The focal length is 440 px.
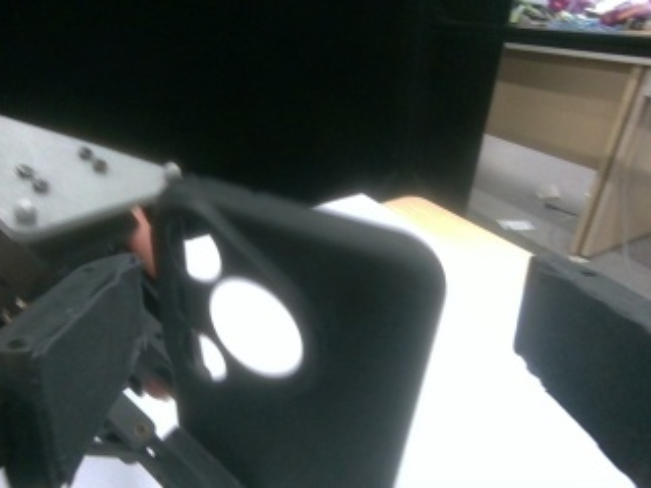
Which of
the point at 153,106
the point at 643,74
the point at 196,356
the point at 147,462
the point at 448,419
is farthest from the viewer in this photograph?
the point at 643,74

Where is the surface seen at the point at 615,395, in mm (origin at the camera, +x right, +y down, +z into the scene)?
(47, 25, 75)

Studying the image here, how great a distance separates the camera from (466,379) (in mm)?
341

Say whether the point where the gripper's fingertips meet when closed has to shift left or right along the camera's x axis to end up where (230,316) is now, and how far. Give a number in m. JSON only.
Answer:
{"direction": "left", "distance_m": 0.024}

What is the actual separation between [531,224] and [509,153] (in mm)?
801

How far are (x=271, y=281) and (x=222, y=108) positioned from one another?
3.802 feet

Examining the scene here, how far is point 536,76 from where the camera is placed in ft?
5.362

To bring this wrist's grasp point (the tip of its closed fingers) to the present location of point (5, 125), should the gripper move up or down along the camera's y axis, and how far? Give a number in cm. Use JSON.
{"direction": "up", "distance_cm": 4.5}

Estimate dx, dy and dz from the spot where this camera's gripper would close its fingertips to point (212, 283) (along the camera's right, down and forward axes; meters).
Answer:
(-0.029, 0.004, 0.001)

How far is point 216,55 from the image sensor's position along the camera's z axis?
1098 millimetres

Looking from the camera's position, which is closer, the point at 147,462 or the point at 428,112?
the point at 147,462

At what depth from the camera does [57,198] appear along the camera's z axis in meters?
0.127

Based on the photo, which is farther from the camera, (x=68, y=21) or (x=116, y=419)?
(x=68, y=21)

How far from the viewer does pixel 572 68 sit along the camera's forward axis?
1.523 metres

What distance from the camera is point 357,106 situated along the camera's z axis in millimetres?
1434

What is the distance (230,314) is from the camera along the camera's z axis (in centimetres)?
11.5

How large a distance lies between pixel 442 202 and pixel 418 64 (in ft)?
1.521

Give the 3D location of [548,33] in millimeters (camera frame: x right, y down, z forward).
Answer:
(524, -499, 1087)

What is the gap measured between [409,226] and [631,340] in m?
0.486

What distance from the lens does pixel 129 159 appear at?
5.89 inches

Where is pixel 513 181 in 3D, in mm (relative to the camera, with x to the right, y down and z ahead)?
(928, -309, 2274)

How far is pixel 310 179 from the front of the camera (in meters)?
1.457

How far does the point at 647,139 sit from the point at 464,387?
57.08 inches

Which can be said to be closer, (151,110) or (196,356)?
(196,356)

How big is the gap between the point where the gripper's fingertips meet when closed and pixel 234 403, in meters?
0.053

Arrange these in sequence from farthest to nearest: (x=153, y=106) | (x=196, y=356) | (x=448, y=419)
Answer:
1. (x=153, y=106)
2. (x=448, y=419)
3. (x=196, y=356)

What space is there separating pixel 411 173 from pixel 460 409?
1334 millimetres
